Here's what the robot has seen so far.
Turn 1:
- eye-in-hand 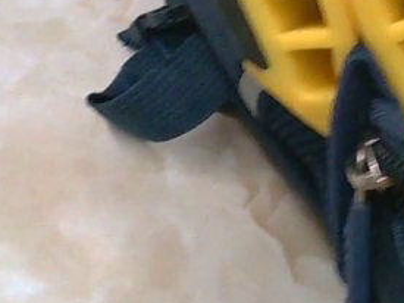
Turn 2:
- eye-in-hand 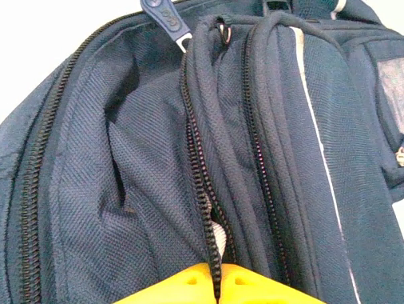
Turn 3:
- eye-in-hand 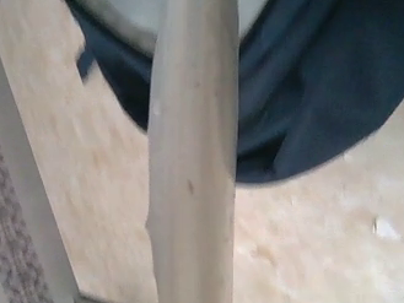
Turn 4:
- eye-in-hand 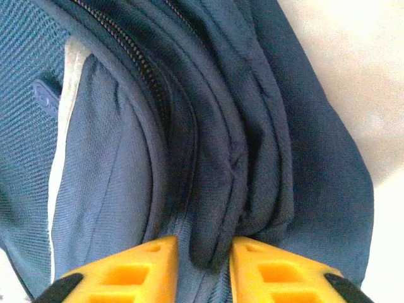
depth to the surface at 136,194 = 100 mm.
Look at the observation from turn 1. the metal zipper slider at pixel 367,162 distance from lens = 100 mm.
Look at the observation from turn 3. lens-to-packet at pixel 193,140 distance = 62 mm.
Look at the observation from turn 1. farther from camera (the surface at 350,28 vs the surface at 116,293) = The surface at 116,293.
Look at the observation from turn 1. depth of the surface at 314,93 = 109 mm.
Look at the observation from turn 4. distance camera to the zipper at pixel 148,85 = 91 mm.
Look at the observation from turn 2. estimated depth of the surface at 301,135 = 129 mm.
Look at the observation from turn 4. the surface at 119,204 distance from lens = 106 mm.
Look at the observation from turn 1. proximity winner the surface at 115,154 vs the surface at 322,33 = The surface at 322,33.
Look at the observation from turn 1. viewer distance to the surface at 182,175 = 223 mm.
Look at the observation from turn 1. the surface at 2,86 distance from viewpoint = 233 mm.
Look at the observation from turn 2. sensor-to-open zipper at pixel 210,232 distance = 91 mm.
